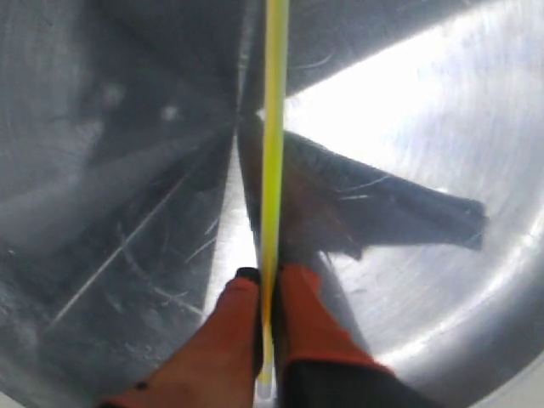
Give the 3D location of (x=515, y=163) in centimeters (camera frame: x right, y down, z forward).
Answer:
(7.6, -0.7, 13.2)

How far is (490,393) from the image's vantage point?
0.498 feet

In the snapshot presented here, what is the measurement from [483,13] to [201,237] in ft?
0.35

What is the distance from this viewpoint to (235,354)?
74mm

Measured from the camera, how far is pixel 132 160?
132 millimetres

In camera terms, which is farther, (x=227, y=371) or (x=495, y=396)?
(x=495, y=396)

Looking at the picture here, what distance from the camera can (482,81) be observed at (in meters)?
0.12

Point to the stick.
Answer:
[274,128]

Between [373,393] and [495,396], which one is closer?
[373,393]

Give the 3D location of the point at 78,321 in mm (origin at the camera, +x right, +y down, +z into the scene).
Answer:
(-67, 47, 148)

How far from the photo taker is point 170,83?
0.12 m

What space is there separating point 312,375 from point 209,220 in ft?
0.25

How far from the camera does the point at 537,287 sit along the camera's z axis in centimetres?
14.1

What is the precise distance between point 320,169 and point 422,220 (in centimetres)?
3.8

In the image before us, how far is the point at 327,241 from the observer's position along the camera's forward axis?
139 mm

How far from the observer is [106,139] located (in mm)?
130

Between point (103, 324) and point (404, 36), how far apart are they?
0.445ft

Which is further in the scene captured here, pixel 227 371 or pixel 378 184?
pixel 378 184
